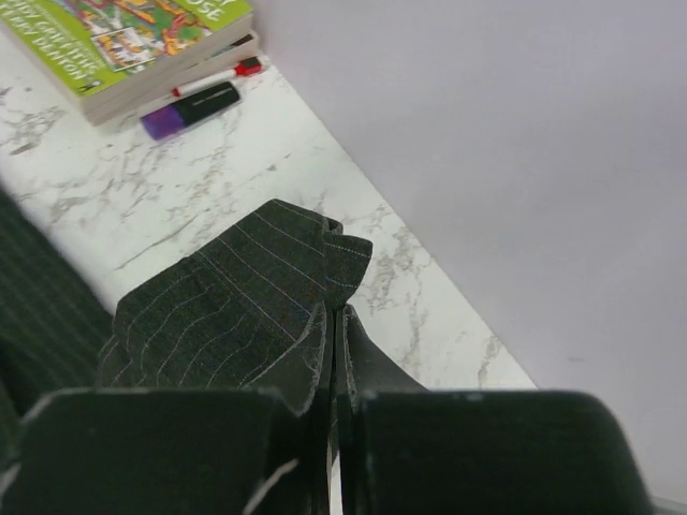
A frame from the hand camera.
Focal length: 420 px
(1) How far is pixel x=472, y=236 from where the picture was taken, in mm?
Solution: Close to 428 mm.
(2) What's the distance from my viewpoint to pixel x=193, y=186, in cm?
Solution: Looks like 41.6 cm.
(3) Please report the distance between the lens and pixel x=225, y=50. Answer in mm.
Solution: It's roughly 441 mm from the lens.
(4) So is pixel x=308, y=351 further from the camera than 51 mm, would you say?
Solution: Yes
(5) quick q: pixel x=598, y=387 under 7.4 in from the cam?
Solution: No
